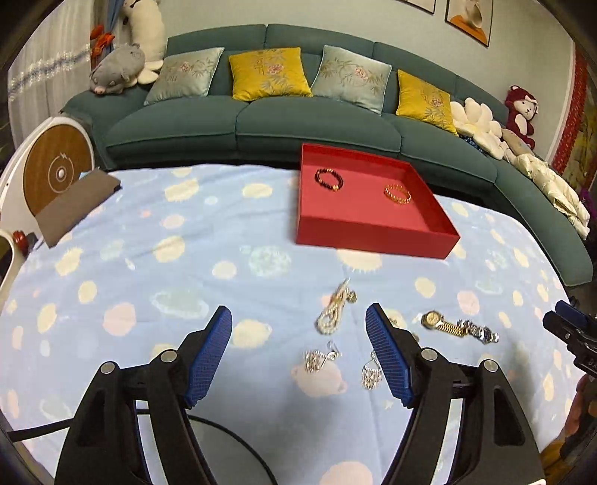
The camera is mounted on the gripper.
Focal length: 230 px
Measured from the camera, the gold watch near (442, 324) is 24 centimeters away.
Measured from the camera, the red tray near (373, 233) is 28 centimeters away.
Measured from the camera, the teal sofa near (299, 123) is 82 centimeters away.
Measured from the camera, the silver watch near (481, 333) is 22 centimeters away.
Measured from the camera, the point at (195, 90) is 92 centimeters away.
